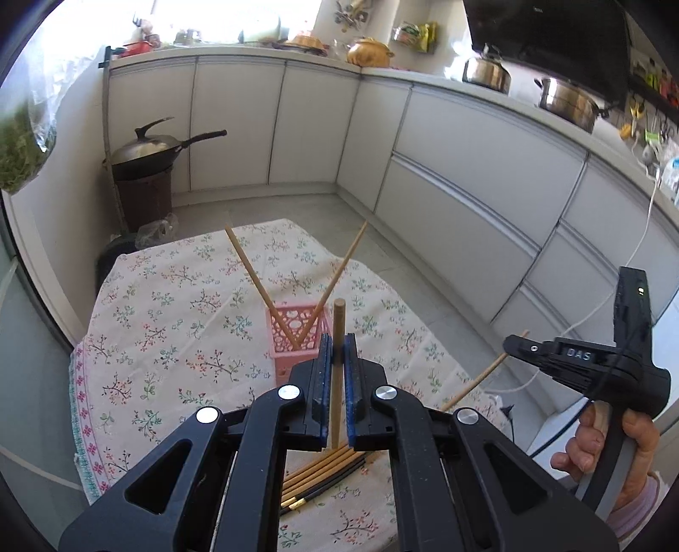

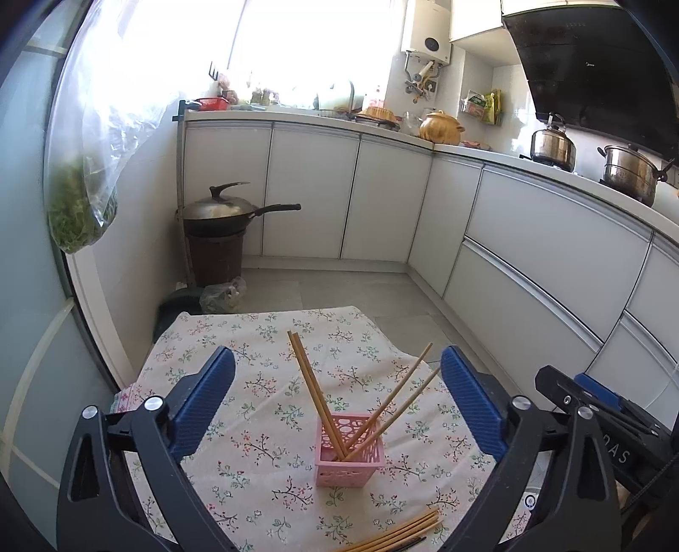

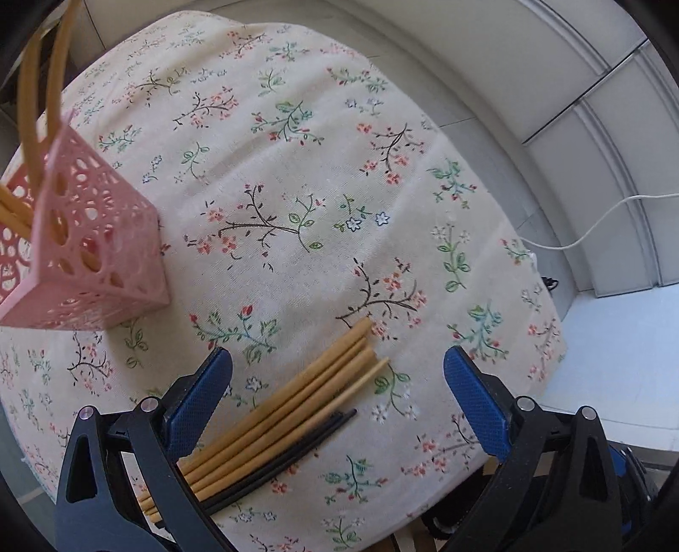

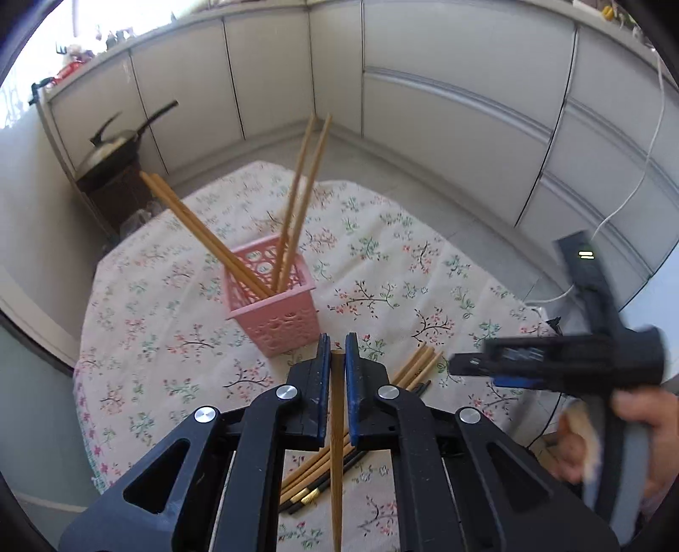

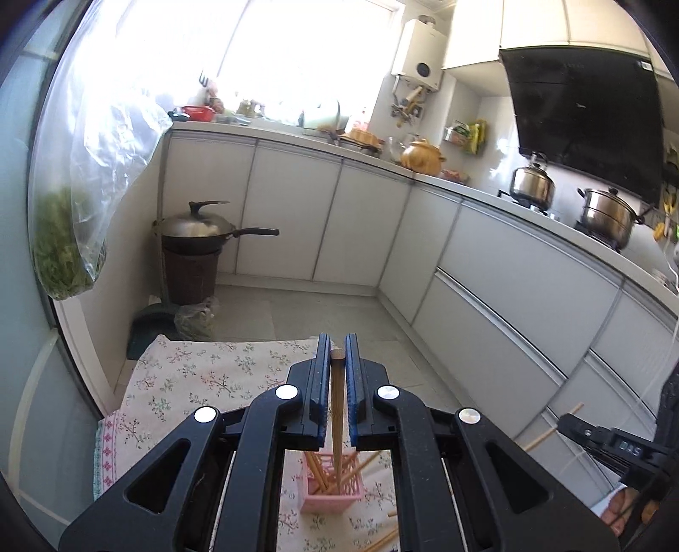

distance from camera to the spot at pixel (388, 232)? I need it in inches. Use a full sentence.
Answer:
From where the picture was taken, the spot at pixel (388, 232) is about 54.8 inches away.
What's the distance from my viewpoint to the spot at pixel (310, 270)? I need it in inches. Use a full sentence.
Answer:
In this image, the depth of the spot at pixel (310, 270) is roughly 53.8 inches.
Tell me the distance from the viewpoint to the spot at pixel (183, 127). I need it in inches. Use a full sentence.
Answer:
The image puts the spot at pixel (183, 127) at a depth of 32.2 inches.
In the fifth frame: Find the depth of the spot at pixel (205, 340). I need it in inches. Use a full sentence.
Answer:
The spot at pixel (205, 340) sits 31.3 inches from the camera.
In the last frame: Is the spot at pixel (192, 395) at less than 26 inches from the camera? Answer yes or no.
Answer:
Yes.
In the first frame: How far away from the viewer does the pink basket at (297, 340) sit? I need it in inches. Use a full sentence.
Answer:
The distance from the camera to the pink basket at (297, 340) is 12.8 inches.
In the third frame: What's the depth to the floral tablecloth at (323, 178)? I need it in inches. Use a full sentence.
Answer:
The range from the camera to the floral tablecloth at (323, 178) is 6.2 inches.
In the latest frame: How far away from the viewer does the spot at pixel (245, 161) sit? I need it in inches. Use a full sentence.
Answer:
The image puts the spot at pixel (245, 161) at a depth of 39.4 inches.
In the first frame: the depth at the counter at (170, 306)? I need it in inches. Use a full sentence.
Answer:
Measured from the camera, the counter at (170, 306) is 14.8 inches away.
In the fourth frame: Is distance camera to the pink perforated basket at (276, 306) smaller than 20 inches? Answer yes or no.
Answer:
Yes.
